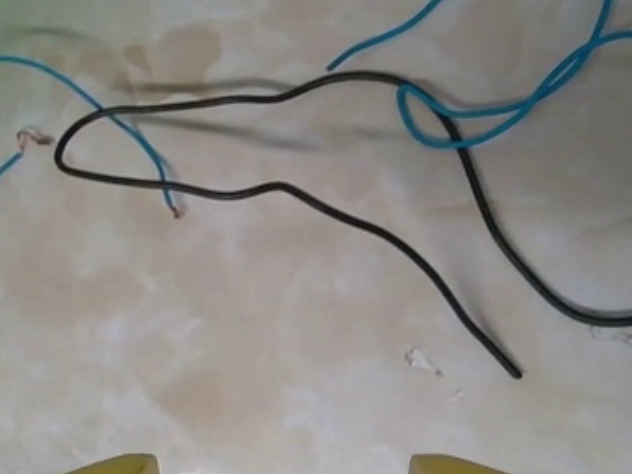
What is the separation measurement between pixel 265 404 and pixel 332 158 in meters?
0.082

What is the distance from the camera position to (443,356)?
216 mm

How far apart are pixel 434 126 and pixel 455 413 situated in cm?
8.4

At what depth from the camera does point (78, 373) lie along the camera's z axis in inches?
10.30

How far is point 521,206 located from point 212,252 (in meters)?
0.100

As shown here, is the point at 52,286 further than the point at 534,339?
Yes

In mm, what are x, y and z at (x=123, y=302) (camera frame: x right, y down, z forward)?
(-68, 23, 255)

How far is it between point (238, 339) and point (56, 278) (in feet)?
0.254

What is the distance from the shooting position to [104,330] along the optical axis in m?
0.258

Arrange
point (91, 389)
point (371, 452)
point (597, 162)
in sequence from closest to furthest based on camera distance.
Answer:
point (597, 162)
point (371, 452)
point (91, 389)

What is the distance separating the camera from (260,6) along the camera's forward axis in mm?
238

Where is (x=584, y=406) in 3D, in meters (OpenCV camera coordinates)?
(0.073, 0.046, 0.202)

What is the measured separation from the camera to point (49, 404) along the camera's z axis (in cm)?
26.6

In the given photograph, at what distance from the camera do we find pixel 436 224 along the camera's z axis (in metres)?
0.217

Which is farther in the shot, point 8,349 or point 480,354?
point 8,349

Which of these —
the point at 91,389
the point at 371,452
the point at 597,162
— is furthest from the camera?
the point at 91,389

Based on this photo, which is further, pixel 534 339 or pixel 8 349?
pixel 8 349

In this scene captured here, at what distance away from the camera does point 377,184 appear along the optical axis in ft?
0.732

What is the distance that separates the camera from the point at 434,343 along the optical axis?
0.711ft

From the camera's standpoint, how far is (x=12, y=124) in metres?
0.274

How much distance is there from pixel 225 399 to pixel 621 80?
6.04 inches

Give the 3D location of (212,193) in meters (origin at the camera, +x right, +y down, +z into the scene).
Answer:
(-0.035, -0.015, 0.243)

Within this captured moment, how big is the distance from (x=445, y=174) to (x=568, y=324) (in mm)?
54
